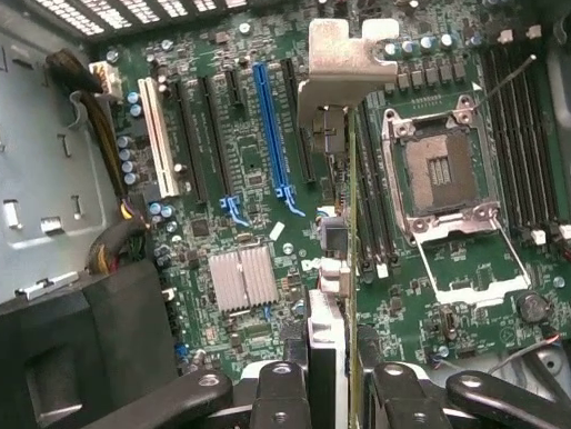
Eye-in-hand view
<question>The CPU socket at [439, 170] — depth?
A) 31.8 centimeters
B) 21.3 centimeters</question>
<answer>A</answer>
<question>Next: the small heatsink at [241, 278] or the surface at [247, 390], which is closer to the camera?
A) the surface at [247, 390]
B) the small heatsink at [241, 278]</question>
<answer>A</answer>
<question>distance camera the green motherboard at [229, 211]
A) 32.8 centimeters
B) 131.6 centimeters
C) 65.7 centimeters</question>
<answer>A</answer>
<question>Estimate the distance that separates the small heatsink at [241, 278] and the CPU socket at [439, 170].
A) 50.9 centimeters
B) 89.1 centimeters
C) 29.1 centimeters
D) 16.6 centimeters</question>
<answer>D</answer>
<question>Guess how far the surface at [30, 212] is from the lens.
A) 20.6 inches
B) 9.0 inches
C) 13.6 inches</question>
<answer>B</answer>
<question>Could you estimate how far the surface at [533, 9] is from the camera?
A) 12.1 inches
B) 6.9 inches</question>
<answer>A</answer>
